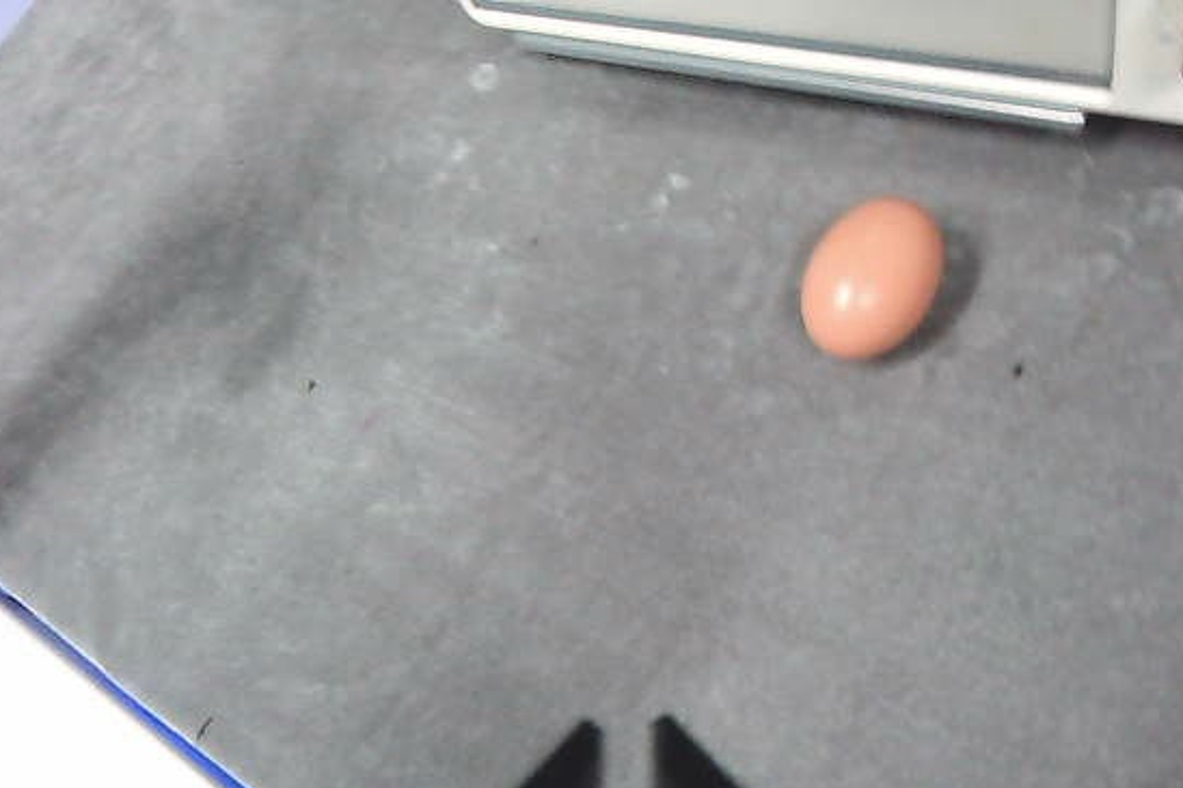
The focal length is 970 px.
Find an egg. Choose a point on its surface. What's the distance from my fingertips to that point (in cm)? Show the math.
Where the fingertips would meet: pixel (631, 748), depth ≈ 12.3 cm
Egg: pixel (871, 279), depth ≈ 32.2 cm
Forward = object depth − fingertip depth = 32.2 − 12.3 = 19.9 cm
Right of the fingertips ≈ 8.1 cm
Down from the fingertips ≈ -10.8 cm
Straight-line distance = √(forward² + right² + down²) = √(19.9² + 8.1² + (-10.8)²) = 24.0 cm
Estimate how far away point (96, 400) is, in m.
0.506
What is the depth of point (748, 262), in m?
0.388
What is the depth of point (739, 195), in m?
0.404
